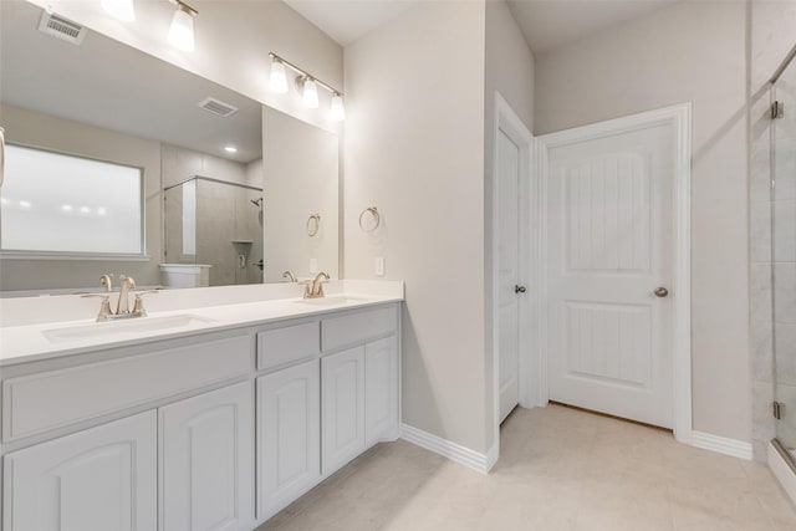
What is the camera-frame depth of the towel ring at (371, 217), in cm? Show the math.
Opposite edges: (369, 206), (369, 232)
Physical size across the line of sight ≈ 16.8 cm
Size in the image = 232 - 206 = 26 px
Focal length ≈ 330 px
Distance = focal length × physical size / size in the image = 330 × 16.8 / 26 = 213.2 cm
